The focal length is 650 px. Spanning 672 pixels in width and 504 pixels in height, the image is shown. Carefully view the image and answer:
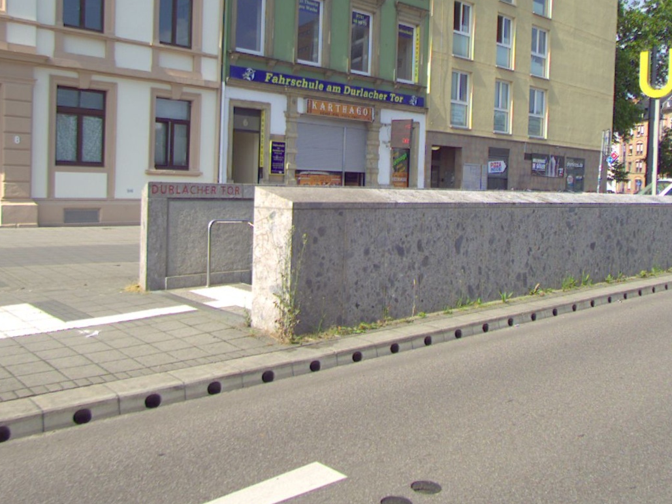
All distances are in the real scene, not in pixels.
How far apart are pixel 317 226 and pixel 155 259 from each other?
2705 mm

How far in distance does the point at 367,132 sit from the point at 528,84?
33.7ft

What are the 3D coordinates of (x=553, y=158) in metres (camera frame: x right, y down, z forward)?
(10.22, -4.24, 30.83)

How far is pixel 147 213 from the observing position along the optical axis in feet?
25.7

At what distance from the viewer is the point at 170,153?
57.9 ft

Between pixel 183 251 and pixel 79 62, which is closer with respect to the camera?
pixel 183 251

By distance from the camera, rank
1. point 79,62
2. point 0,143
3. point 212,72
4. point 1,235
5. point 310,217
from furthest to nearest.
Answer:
1. point 212,72
2. point 79,62
3. point 0,143
4. point 1,235
5. point 310,217

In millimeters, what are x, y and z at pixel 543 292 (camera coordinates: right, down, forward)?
(2800, 513, 9021)

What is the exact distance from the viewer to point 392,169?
25.0 meters

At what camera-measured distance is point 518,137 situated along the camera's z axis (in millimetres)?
28561

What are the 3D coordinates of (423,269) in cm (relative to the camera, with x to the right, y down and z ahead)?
(98, 18, 737)

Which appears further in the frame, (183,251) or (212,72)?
(212,72)

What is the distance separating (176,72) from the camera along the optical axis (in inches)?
673

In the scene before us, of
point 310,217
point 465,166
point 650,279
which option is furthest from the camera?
point 465,166

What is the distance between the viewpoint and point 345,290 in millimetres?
6563

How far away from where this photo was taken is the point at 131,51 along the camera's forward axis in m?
16.2

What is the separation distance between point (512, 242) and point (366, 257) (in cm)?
270

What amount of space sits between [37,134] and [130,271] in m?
9.08

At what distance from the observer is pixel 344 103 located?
21.2m

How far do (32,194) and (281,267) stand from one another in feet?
37.1

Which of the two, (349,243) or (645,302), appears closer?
(349,243)

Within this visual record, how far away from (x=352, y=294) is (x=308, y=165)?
14.7 meters

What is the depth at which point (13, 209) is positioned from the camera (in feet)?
47.6
